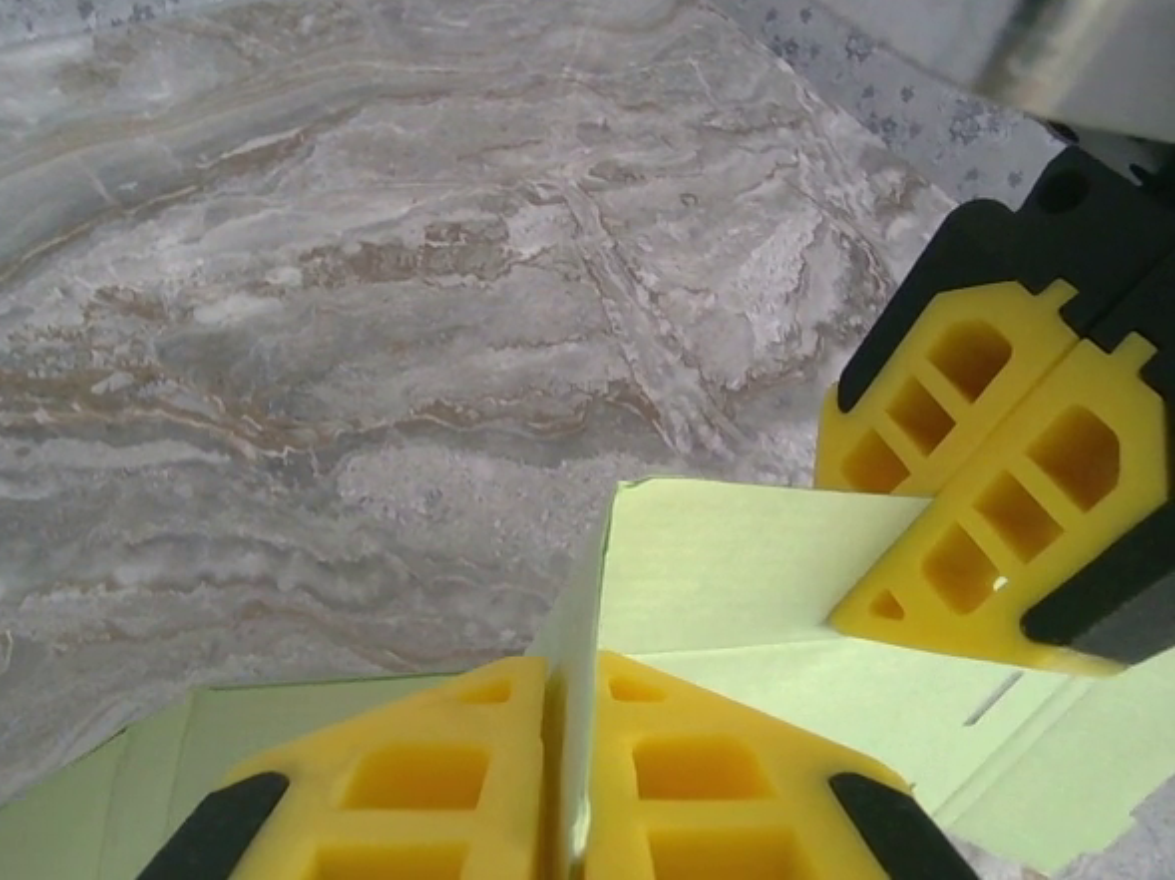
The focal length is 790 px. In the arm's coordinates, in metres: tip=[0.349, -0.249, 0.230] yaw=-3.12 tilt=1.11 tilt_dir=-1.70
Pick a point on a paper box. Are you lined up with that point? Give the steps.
Paper box: at (757, 571)
Spot straight below the gripper: (366, 872)
Offset right in the image ~ 0.028 m
Offset up in the image ~ 0.018 m
Image right, in the arm's axes = (cos(yaw), sin(yaw)) = (cos(-3.12), sin(-3.12)) = (-1.000, -0.022)
Image up, in the arm's axes = (-sin(yaw), cos(yaw)) = (0.022, -1.000)
Move = offset right * image right + offset up * image up = 0.028 * (-1.000, -0.022) + 0.018 * (0.022, -1.000) = (-0.028, -0.019) m
New position = tip + move = (0.349, -0.249) + (-0.028, -0.019) = (0.321, -0.268) m
Length of the move = sqrt((-0.028)**2 + (-0.019)**2) = 0.034 m
Lined up (within 0.02 m)? 0.034 >= 0.02, so no
